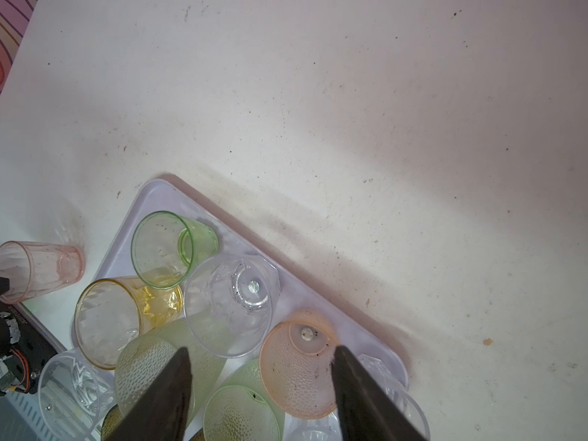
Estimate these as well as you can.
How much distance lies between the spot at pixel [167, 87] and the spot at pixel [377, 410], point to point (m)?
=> 0.400 m
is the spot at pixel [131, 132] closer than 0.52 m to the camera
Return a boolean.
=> True
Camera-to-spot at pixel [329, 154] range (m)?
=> 0.300 m
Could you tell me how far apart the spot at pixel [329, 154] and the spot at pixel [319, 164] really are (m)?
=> 0.015 m
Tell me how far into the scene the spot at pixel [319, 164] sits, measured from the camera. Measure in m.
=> 0.301 m
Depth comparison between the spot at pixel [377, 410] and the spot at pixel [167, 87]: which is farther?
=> The spot at pixel [167, 87]
